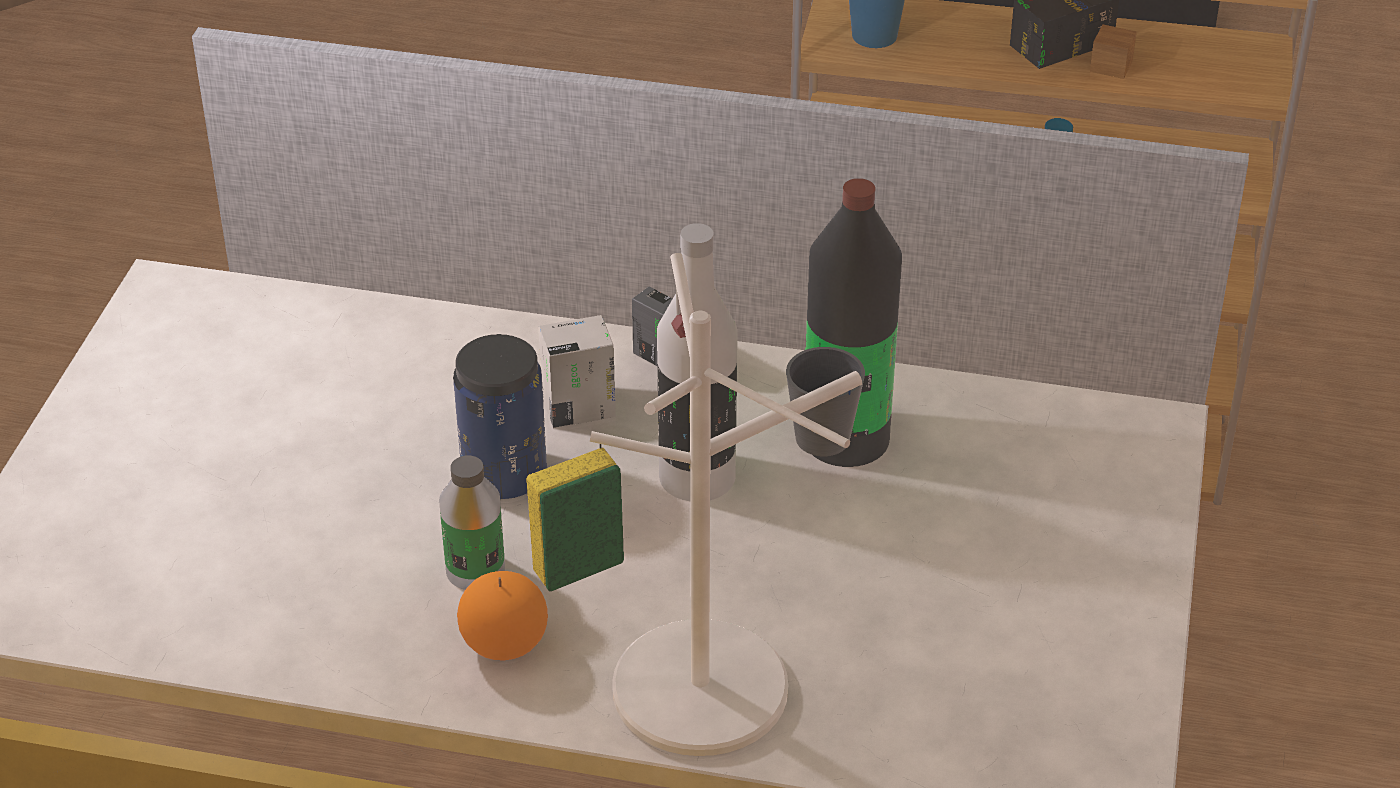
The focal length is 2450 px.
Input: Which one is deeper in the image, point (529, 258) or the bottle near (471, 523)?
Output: Point (529, 258)
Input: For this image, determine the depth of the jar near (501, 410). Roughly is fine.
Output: Around 2.3 m
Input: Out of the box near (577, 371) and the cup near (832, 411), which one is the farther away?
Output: The box
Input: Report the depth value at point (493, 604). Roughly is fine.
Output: Around 2.2 m
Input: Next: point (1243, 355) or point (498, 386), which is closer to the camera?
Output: Point (498, 386)
